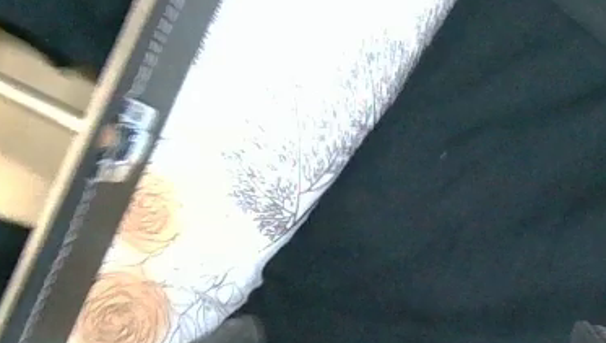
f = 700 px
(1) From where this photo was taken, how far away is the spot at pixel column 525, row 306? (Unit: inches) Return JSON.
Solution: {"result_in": 10}
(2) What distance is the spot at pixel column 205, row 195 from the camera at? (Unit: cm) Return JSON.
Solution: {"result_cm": 27}
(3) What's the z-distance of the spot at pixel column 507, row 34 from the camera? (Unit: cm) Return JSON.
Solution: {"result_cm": 25}
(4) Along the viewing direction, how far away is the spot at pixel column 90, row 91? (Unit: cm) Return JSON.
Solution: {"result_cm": 26}
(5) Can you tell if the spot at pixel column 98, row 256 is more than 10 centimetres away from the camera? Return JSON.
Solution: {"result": true}
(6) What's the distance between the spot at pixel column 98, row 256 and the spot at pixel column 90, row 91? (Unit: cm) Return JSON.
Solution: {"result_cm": 6}
